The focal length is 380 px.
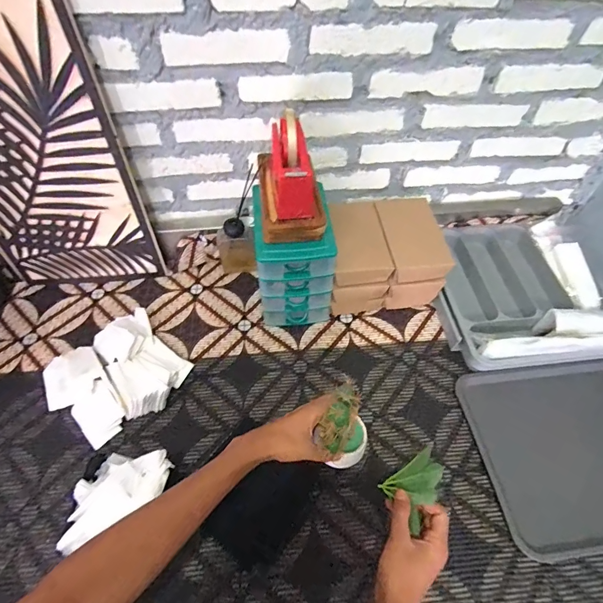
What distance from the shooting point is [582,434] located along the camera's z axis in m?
0.667

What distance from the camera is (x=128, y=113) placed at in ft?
2.062

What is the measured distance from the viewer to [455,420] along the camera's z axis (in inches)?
25.95

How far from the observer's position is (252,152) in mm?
716

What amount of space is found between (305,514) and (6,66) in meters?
0.803

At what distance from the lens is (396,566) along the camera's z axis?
42.7cm

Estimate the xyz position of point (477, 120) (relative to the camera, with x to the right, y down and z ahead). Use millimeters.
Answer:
(332, -343, 711)

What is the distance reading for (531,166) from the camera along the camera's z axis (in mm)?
816

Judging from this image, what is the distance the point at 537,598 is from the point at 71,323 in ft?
3.017

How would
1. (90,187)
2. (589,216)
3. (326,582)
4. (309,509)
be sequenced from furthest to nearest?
(589,216), (90,187), (309,509), (326,582)

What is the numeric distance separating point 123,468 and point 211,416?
0.547 ft

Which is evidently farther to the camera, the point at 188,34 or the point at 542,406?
the point at 542,406

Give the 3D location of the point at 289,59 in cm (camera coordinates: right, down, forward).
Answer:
(-1.9, -38.4, 59.8)

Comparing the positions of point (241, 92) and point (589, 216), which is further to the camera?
point (589, 216)

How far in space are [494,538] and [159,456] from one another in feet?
1.639

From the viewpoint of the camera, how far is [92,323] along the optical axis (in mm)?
789

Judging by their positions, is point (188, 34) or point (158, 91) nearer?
point (188, 34)

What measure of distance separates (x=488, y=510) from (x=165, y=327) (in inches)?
25.98

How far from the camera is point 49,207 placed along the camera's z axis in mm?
704

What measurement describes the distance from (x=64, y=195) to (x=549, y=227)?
3.304 feet

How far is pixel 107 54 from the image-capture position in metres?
0.570

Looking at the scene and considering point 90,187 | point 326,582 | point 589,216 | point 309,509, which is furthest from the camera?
point 589,216

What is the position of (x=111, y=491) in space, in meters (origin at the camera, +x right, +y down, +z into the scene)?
(-0.256, 0.256, 0.507)
